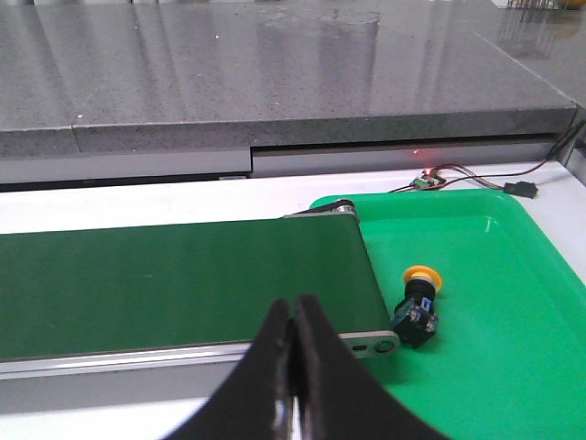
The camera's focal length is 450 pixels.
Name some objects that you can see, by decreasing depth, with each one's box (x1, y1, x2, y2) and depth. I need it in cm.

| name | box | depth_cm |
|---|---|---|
| black connector | [504, 182, 538, 199] | 61.1 |
| dark green board | [343, 190, 586, 440] | 41.3 |
| black and orange motor | [393, 265, 442, 348] | 40.3 |
| dark green board | [0, 214, 390, 360] | 39.0 |

